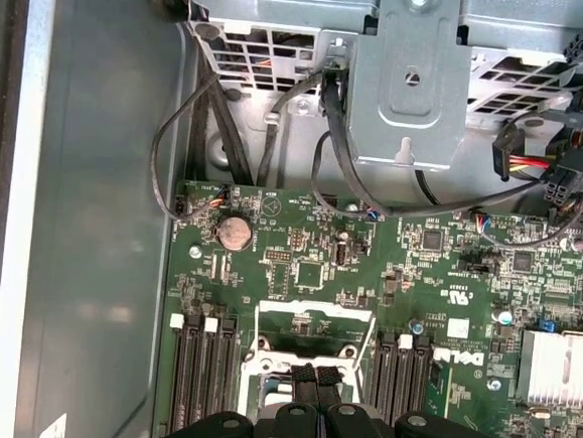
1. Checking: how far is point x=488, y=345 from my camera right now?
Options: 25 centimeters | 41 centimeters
25 centimeters
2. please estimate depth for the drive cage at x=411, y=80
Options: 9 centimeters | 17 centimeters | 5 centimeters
17 centimeters
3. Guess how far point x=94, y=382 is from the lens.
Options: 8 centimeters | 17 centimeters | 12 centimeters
17 centimeters
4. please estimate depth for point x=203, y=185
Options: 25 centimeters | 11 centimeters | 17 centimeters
25 centimeters
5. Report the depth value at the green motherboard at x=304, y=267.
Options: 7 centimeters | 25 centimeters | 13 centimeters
25 centimeters
